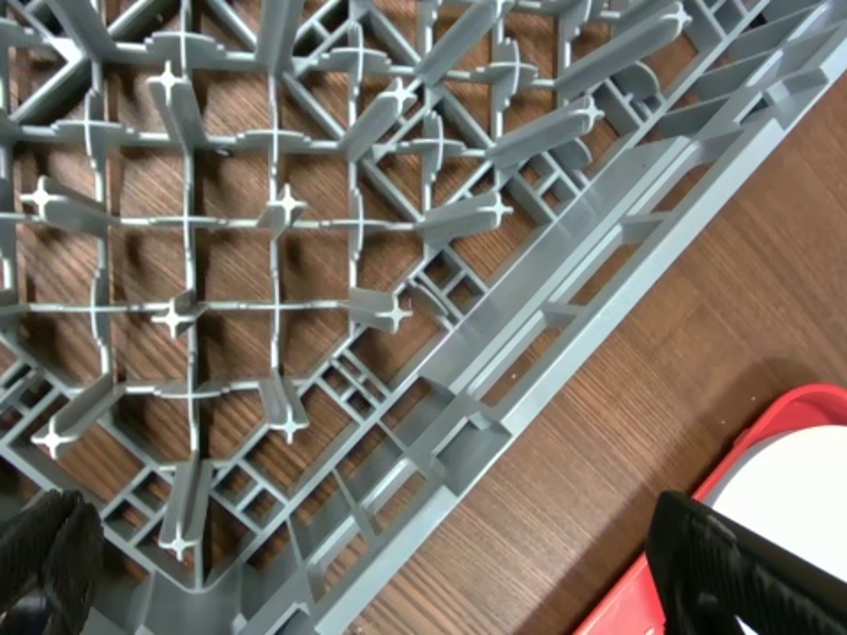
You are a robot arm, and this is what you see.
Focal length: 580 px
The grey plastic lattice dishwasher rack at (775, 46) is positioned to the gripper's right.
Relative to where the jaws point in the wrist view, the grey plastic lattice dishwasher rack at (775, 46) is 3 in up.
